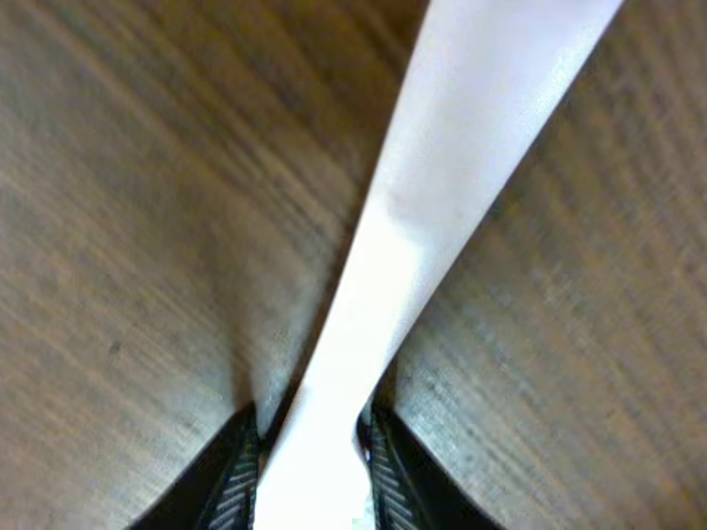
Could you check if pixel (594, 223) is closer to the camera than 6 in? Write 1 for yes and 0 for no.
1
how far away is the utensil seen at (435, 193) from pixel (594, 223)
0.9 in
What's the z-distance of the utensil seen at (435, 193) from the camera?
2.5 in
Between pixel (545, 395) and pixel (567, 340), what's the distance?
0.4 in
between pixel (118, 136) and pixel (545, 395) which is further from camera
Pixel (545, 395)
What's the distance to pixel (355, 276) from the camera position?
2.7 in
